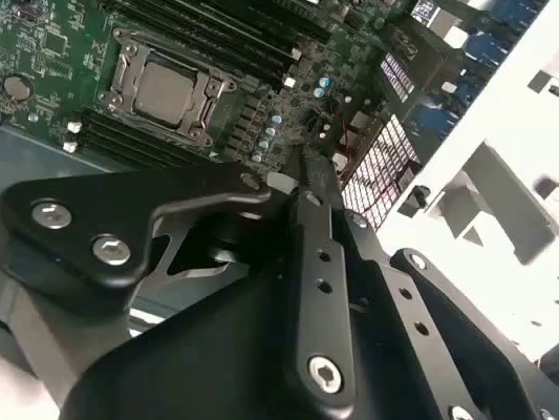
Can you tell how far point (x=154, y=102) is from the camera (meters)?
It's 0.339 metres away.
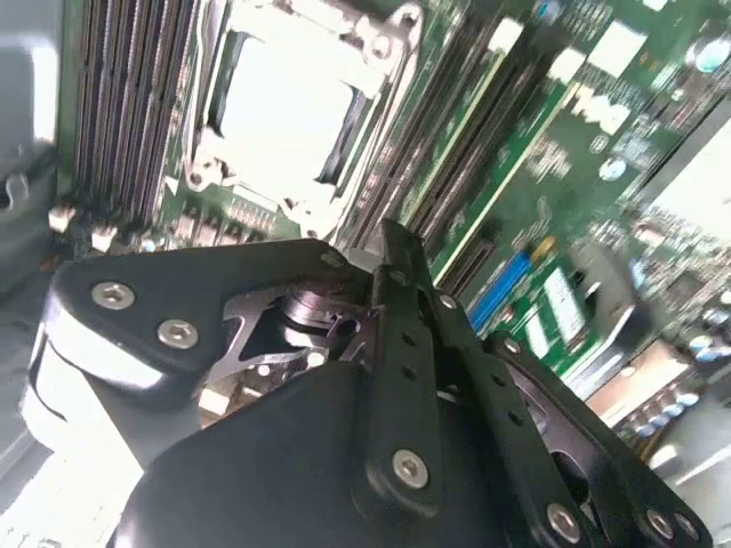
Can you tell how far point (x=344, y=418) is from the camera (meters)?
It's 0.077 metres away.
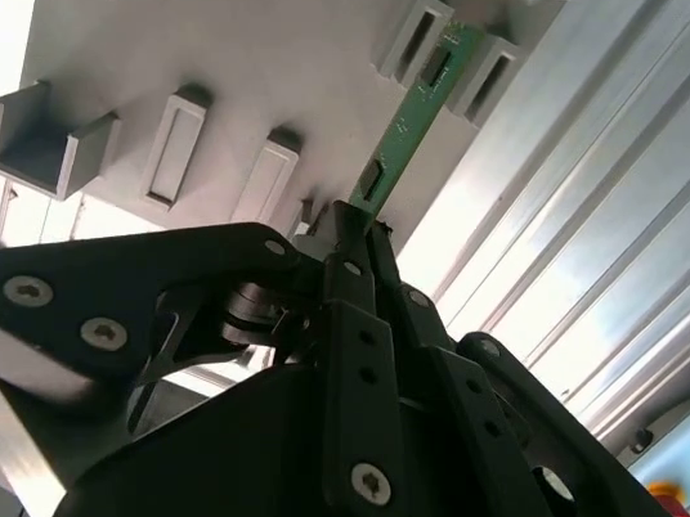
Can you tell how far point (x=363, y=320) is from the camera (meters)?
It's 0.100 metres away.
